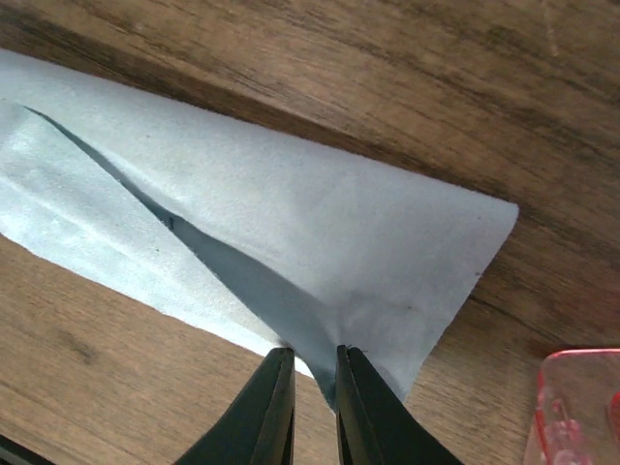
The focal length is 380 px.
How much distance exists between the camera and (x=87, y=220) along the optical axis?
4.10 inches

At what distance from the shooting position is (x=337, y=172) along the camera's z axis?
3.11 inches

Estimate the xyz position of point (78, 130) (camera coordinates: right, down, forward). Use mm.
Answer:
(-54, -24, 88)

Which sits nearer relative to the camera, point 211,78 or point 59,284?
point 211,78

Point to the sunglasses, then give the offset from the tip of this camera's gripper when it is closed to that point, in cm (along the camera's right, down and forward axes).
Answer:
(579,407), offset (5.5, 0.2, -1.8)

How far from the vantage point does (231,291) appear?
0.10 m

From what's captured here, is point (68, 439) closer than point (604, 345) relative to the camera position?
No

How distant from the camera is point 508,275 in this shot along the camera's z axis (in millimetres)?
83

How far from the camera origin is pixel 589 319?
8.2 cm

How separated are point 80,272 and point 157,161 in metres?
0.06

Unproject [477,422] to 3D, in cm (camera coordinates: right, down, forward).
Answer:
(4.6, 5.2, 10.2)

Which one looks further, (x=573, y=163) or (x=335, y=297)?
(x=335, y=297)

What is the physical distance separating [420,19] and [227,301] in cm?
7.9

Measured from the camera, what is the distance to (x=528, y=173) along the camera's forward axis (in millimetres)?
74

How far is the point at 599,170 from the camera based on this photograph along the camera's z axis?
0.07 m

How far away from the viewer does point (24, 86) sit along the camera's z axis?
8.3 centimetres

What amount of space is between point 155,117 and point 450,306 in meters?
0.08

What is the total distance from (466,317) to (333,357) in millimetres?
35
